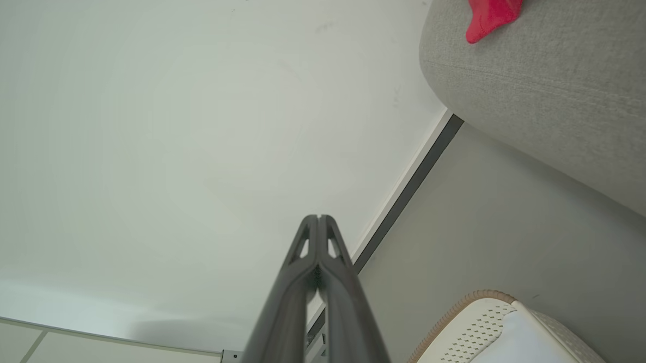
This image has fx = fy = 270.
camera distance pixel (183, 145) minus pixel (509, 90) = 0.421 metres
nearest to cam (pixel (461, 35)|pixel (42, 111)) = pixel (461, 35)
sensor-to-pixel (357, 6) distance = 0.576 metres
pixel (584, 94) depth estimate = 0.176 metres
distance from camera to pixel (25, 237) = 0.723 metres
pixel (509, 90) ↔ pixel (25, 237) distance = 1.176 metres
